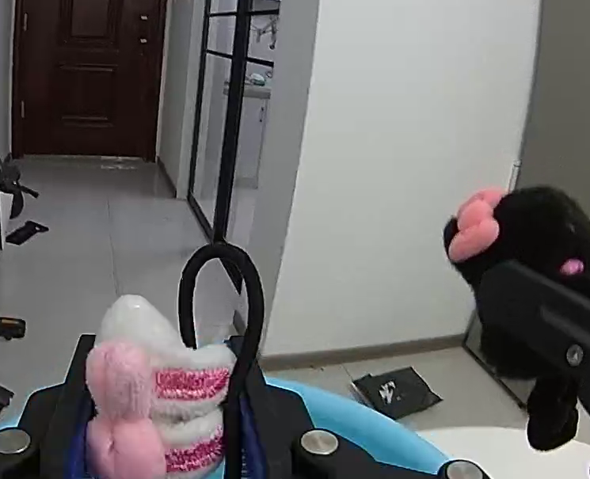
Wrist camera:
deeper of the blue basin seen at x=387, y=435 and pixel x=167, y=157	pixel x=167, y=157
camera range to pixel x=210, y=294	2.13 metres
estimated depth of pixel x=329, y=477	0.08 metres
camera depth of pixel x=193, y=417	0.09 metres
the blue basin seen at x=387, y=435 distance from pixel x=183, y=11	3.37 metres
which farther pixel x=183, y=11 vs pixel x=222, y=157	pixel x=183, y=11
spatial distance pixel x=329, y=477 to pixel x=167, y=157	3.66 metres
lens-to-pixel x=398, y=74 distance	1.43 metres
